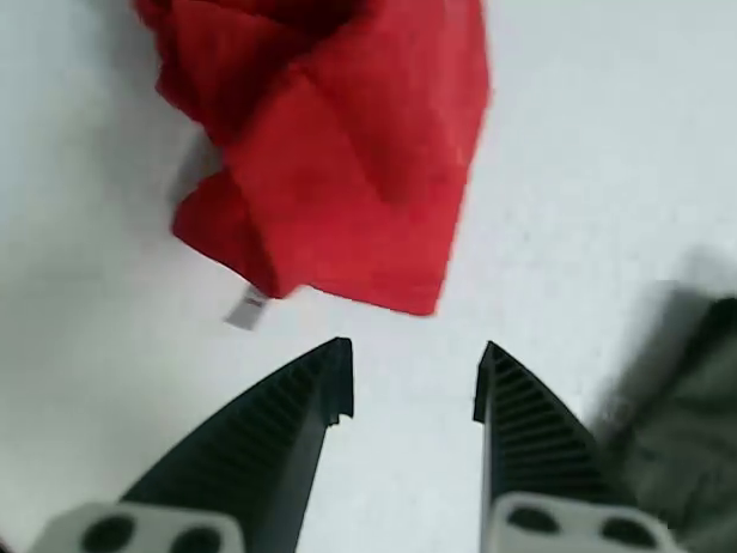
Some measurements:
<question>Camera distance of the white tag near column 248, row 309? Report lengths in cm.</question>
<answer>24.1 centimeters</answer>
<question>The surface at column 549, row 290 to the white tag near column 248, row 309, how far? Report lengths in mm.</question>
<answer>141 millimeters</answer>
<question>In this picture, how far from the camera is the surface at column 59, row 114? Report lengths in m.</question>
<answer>0.225 meters</answer>
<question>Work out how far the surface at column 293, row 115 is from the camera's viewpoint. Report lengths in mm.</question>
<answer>172 millimeters</answer>
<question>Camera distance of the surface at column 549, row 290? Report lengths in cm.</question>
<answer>25.5 centimeters</answer>
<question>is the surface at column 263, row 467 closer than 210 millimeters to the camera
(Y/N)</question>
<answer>Y</answer>
